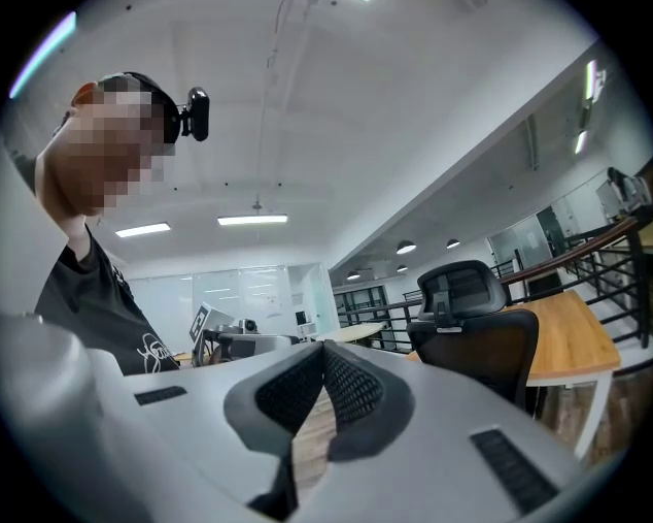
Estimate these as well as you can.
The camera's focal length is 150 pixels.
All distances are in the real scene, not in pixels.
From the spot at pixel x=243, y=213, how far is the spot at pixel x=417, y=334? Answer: Roughly 153.6 in.
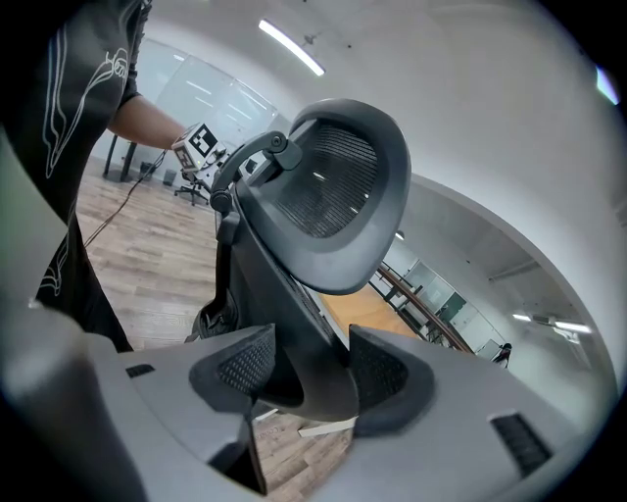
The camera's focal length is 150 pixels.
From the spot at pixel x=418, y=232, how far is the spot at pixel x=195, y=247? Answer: Roughly 234.7 in.
